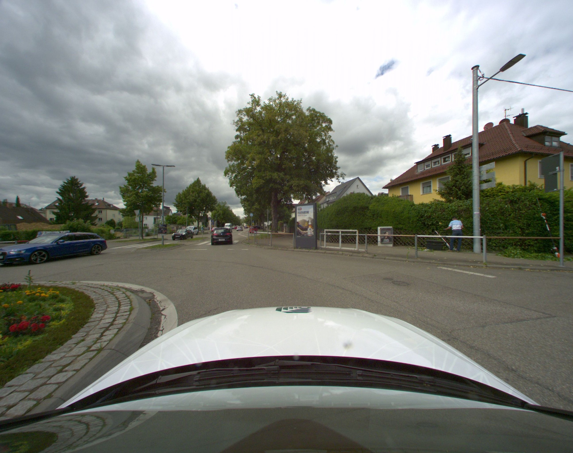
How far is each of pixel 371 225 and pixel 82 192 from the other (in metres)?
99.5

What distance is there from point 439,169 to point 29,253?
32.4 m

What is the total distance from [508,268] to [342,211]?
838 centimetres

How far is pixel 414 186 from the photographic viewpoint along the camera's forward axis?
26.7 m

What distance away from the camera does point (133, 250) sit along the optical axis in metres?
14.3

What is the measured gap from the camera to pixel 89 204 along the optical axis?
79.0 metres

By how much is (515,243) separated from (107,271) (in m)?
17.0

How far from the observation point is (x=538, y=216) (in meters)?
9.28

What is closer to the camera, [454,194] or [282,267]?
[282,267]

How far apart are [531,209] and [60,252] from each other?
22.7m

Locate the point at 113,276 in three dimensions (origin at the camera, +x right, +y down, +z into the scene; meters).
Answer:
(-5.94, 1.69, 7.17)

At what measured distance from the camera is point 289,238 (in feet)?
63.4

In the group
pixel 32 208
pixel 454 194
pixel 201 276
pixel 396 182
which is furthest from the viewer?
pixel 32 208

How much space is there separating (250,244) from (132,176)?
1965cm

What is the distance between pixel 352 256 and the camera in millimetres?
9394

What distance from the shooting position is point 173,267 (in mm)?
8442

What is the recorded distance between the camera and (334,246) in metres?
12.9

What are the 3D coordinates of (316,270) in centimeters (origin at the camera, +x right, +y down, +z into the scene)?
(86, 145, 700)

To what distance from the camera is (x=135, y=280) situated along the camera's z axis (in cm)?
657

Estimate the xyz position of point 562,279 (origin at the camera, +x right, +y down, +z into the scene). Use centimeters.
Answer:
(688, 135, 541)

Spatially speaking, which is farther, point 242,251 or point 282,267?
point 242,251

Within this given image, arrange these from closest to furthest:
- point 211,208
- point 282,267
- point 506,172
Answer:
point 282,267, point 506,172, point 211,208

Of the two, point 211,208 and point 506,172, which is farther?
point 211,208
